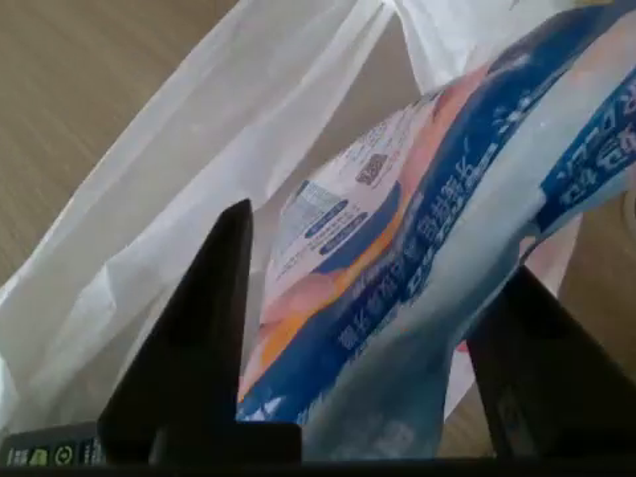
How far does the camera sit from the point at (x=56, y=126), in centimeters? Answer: 30.0 centimeters
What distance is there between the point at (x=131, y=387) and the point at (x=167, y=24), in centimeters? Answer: 32.1 centimeters
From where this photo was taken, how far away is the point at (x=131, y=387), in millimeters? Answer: 72 millimeters
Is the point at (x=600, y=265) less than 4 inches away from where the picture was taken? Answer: no
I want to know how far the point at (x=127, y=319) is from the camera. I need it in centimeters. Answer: 21.7 centimeters
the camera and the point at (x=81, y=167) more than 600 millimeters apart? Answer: no
